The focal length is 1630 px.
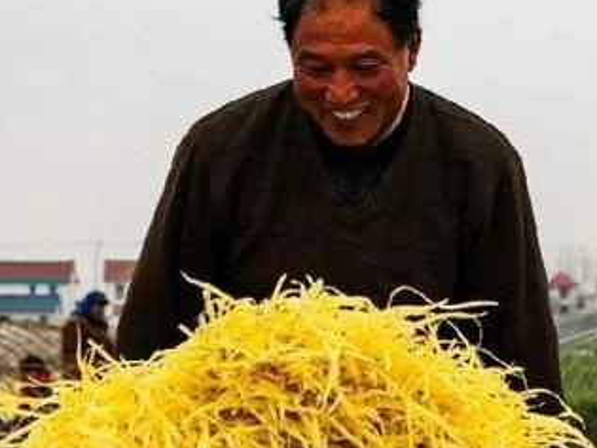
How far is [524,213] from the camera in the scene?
2704mm

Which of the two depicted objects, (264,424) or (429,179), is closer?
(264,424)

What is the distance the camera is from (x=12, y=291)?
59.8 m

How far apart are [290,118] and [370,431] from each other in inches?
32.2

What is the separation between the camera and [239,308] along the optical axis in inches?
79.8

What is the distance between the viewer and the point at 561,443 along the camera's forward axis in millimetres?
2136

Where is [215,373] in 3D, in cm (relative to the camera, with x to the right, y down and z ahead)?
(-10, 18, 198)

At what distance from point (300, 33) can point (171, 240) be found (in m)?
0.46

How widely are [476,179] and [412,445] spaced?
0.77 metres

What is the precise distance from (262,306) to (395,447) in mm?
239

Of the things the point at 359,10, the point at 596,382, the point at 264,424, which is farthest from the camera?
the point at 596,382

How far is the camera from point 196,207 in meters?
2.66

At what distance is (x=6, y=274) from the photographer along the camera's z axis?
61.6m

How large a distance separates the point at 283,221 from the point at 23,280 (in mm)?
58675

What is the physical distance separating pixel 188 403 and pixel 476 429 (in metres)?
0.35

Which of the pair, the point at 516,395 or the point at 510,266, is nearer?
the point at 516,395

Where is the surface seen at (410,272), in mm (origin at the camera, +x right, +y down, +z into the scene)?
(175, 75, 2570)

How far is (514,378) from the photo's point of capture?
266 cm

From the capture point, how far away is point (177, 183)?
2669 millimetres

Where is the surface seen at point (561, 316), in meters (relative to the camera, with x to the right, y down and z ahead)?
(5.23, 1.82, 32.67)

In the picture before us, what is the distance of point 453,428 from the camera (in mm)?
1995

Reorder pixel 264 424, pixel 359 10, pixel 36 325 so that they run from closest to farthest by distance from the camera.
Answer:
pixel 264 424 < pixel 359 10 < pixel 36 325

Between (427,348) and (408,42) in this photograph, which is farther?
(408,42)
